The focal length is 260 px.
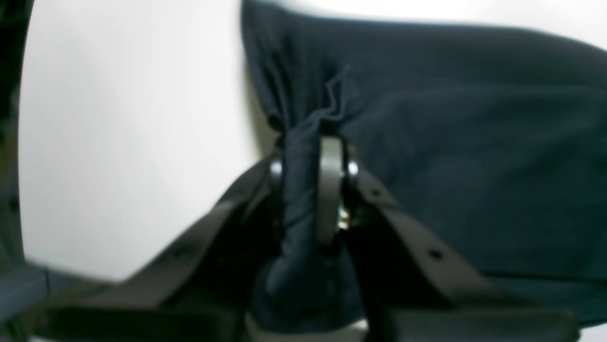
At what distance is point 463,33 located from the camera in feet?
0.46

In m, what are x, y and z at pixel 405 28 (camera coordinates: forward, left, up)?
(0.142, -0.053, 0.080)

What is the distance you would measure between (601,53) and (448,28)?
8.2cm

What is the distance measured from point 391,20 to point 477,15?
47 mm

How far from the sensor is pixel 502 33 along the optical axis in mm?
139

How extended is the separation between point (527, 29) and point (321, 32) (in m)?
0.11

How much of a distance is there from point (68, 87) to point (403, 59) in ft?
0.74

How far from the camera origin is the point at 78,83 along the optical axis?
17.8 centimetres

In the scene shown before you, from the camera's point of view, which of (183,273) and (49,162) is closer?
(183,273)

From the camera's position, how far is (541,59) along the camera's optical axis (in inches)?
5.39

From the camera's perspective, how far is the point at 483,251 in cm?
15.0

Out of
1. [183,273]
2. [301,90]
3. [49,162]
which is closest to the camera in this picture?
[183,273]

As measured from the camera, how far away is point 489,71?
0.14m

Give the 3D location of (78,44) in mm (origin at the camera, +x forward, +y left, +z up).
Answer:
(174, 158, 89)

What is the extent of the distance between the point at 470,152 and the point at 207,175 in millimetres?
161

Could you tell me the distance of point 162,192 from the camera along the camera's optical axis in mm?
178

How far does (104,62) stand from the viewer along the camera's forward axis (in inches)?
6.80

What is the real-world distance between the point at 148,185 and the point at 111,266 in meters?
0.07

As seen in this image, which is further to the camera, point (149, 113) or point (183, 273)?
point (149, 113)

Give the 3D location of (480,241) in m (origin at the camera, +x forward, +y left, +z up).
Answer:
(0.150, -0.100, -0.039)

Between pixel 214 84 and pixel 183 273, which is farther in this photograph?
pixel 214 84

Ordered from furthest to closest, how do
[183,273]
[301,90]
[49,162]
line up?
[49,162] → [301,90] → [183,273]

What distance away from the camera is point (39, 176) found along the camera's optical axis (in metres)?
0.19
